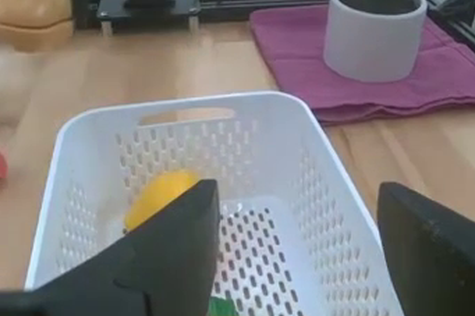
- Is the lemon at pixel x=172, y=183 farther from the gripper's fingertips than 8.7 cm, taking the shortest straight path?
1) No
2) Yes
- 2) Yes
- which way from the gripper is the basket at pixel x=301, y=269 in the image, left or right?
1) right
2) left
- 1) right
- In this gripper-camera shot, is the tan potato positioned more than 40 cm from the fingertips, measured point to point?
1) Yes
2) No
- 2) No
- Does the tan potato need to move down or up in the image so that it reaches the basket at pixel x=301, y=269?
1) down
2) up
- 1) down
